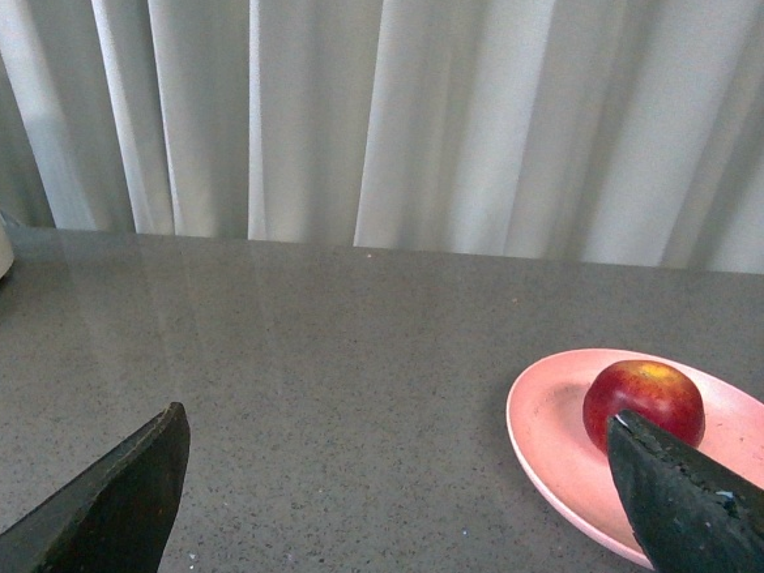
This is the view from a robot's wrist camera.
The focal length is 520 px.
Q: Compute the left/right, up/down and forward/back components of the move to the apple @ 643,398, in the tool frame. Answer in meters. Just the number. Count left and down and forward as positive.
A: (-0.204, 0.166, 0.212)
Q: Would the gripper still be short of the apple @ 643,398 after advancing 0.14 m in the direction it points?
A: Yes
